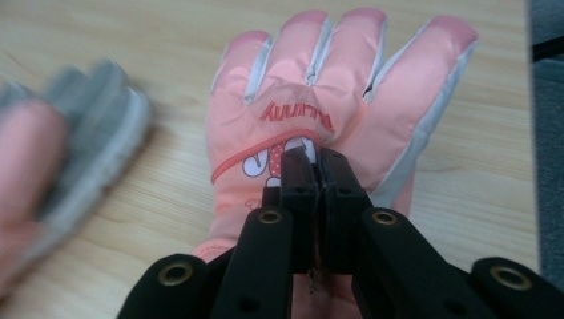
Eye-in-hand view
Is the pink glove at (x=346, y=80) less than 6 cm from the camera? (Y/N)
N
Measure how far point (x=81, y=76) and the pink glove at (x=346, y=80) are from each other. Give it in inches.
7.2 in
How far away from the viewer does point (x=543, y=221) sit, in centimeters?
71.2 cm
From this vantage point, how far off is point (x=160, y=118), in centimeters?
20.9 cm
